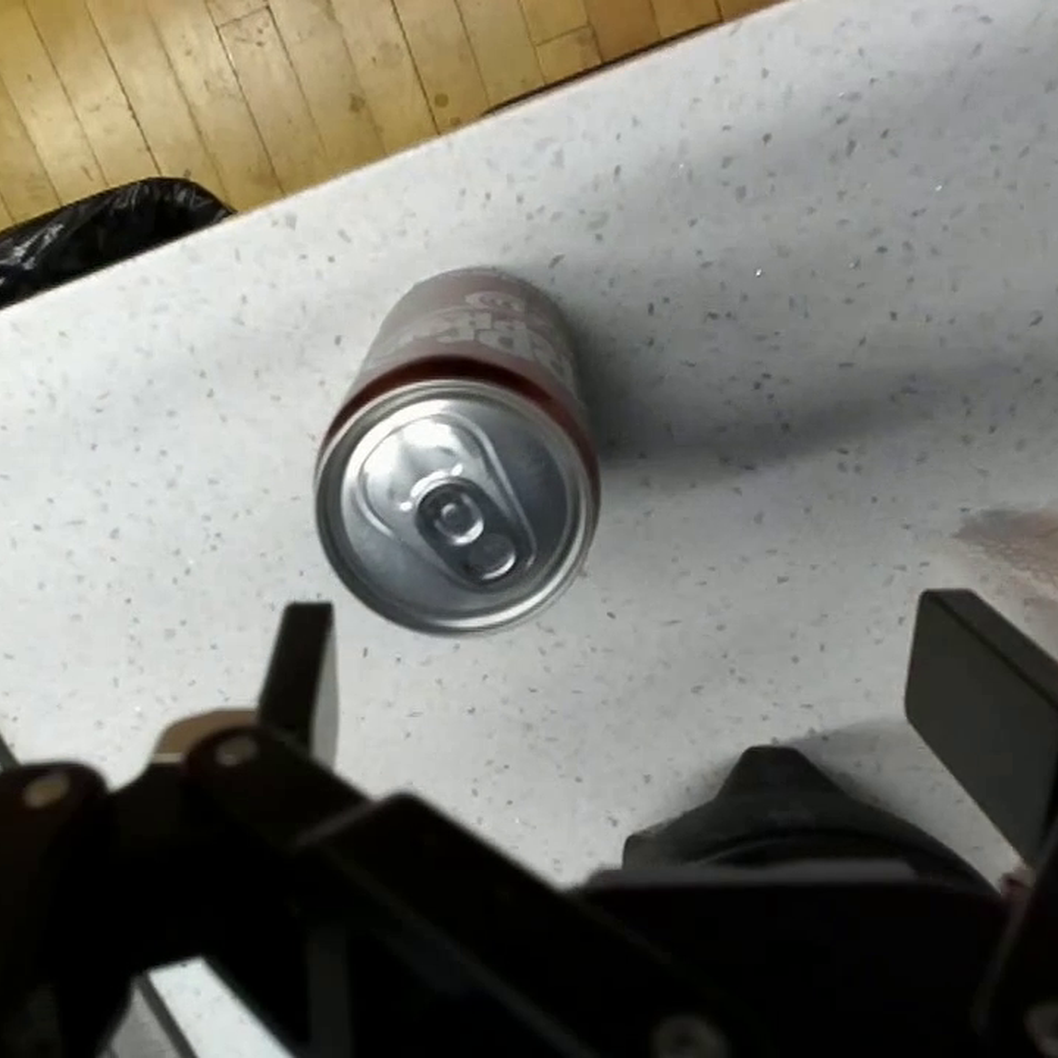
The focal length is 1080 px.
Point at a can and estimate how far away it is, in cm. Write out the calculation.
Location: (454, 468)
Edge pixels: (316, 477), (590, 431)
Size in pixels = sqrt((590 - 316)^2 + (477 - 431)^2) = 278 px
Real size ≈ 5.2 cm
Depth = focal length * real size / size in pixels = 1080 * 5.2 / 278 = 20.2 cm
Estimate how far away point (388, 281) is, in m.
0.291
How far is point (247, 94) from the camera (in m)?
1.093
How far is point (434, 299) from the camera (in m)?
0.257
